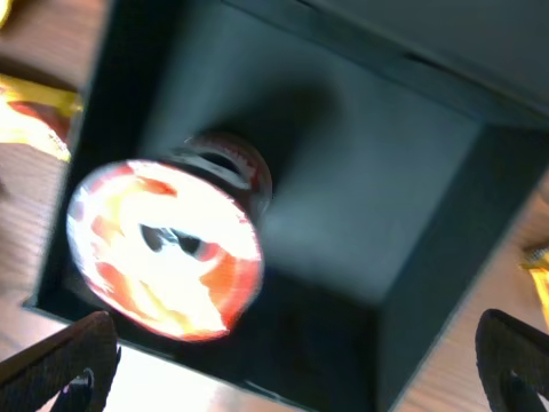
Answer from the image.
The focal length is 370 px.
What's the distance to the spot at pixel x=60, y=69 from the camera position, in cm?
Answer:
Roughly 23.3 cm.
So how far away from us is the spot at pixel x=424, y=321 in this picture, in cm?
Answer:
The camera is 19.3 cm from the spot at pixel x=424, y=321.
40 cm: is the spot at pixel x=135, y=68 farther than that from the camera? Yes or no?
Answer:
no
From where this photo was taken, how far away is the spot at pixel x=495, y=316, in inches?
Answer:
3.2 in from the camera.
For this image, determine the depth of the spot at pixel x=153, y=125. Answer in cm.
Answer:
23.6 cm.
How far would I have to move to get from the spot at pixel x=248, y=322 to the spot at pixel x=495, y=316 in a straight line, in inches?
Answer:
Roughly 7.2 in in a straight line.
